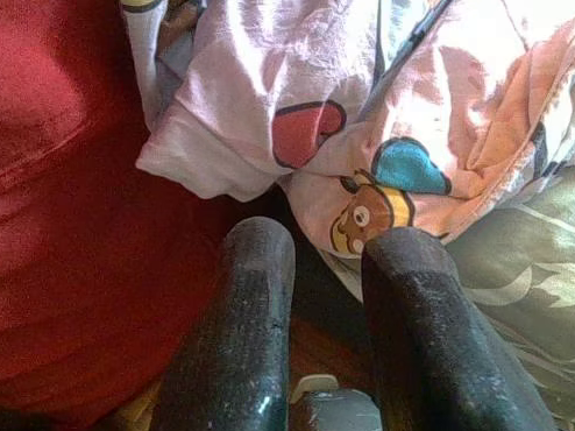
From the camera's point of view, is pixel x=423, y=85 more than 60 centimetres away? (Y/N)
N
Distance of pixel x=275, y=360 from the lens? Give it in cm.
6.1
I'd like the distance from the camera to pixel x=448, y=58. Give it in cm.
30.6
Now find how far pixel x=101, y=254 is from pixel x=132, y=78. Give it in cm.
15.6
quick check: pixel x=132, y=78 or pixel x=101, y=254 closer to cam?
pixel x=132, y=78
